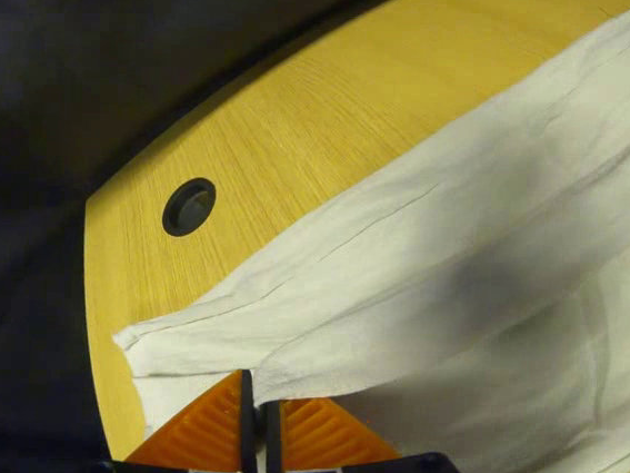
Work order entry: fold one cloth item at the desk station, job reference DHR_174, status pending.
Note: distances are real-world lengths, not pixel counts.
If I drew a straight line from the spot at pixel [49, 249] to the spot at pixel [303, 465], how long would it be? approximately 42.7 cm
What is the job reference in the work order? DHR_174
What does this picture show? A gripper with orange fingers holds a piece of whitish cloth over a wooden tabletop with a round black-rimmed hole in it.
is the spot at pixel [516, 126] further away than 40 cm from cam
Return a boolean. false
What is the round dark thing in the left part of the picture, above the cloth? It is a round hole with a black rim set into the wooden surface, like a cable hole in a desk.
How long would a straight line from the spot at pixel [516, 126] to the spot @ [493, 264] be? approximately 9.1 cm
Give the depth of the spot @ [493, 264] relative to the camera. approximately 15.0 cm
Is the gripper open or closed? Closed, or nearly so, pinching fabric
